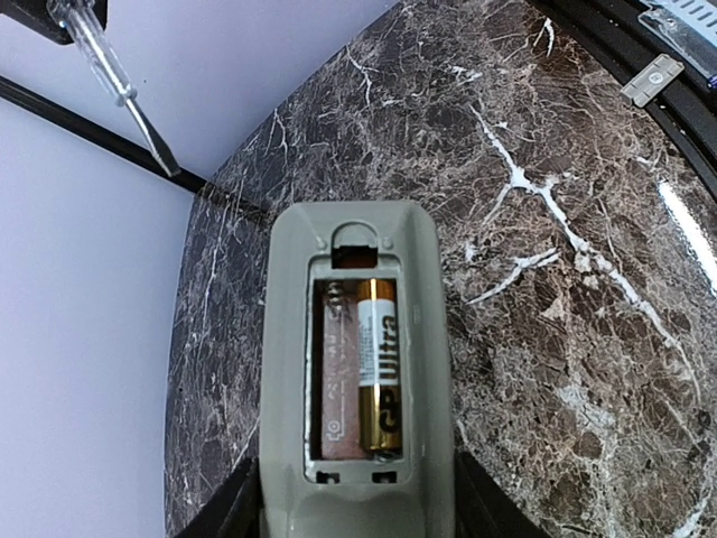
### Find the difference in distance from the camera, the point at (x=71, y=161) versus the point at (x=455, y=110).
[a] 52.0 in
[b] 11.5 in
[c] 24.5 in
b

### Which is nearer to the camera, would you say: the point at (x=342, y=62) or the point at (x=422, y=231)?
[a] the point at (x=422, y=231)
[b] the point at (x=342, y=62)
a

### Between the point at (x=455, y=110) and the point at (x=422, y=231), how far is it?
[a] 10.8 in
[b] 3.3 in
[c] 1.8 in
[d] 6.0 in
a

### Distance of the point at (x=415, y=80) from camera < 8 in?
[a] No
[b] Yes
a

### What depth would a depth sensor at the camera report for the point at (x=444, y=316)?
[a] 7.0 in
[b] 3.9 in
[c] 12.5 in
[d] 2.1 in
b

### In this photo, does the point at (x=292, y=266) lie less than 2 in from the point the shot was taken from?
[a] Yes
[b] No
b

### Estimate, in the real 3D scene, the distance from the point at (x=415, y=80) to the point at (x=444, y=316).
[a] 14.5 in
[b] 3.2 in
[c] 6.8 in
a

